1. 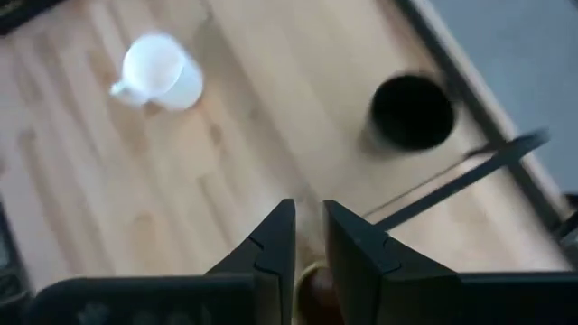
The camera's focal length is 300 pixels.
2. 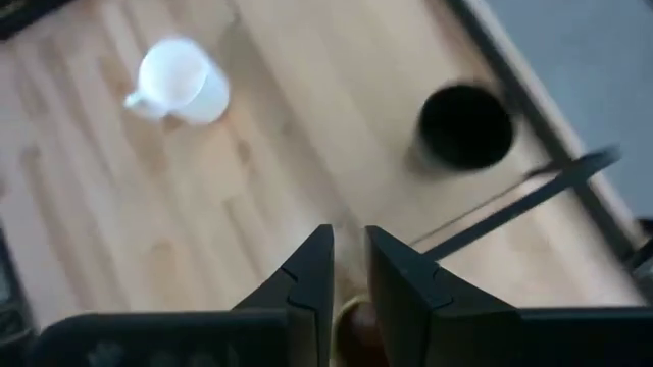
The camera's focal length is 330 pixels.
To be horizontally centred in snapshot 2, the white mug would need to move right.
